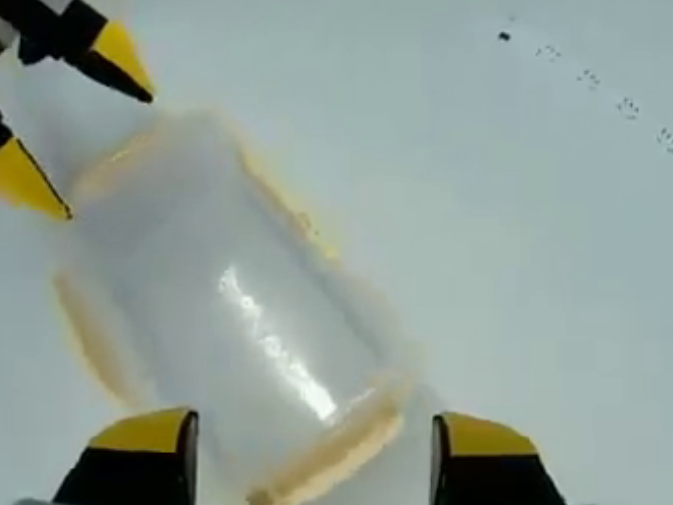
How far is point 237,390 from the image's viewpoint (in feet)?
0.710

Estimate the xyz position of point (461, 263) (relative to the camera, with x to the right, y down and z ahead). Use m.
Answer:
(0.072, 0.007, 0.238)

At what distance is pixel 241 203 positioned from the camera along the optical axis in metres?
0.267

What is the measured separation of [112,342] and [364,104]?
0.237 metres

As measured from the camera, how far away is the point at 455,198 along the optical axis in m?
0.256

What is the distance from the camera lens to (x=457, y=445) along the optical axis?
3.59 inches

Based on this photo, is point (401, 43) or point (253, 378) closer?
point (253, 378)

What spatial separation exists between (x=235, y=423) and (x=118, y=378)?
0.078 meters

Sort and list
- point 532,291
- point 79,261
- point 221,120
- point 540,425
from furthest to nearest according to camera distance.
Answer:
1. point 221,120
2. point 79,261
3. point 532,291
4. point 540,425

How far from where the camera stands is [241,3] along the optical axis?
372 millimetres

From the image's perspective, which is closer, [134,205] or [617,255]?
[617,255]

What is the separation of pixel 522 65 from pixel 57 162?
402 millimetres

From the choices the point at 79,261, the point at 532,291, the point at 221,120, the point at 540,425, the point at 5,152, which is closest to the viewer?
the point at 5,152

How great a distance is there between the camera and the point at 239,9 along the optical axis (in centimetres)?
36.7

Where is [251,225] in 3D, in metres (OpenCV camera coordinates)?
(-0.052, -0.017, 0.260)

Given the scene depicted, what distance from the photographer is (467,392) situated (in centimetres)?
20.7

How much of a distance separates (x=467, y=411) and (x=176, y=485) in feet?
0.554

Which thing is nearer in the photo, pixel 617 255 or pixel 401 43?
pixel 617 255

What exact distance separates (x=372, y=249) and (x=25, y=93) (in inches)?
16.32

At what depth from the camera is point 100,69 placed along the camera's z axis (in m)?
0.180

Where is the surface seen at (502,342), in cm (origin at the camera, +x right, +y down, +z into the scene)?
(9.0, 5.0, 21.7)

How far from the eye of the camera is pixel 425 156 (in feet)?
0.891

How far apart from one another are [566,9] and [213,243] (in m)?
0.409
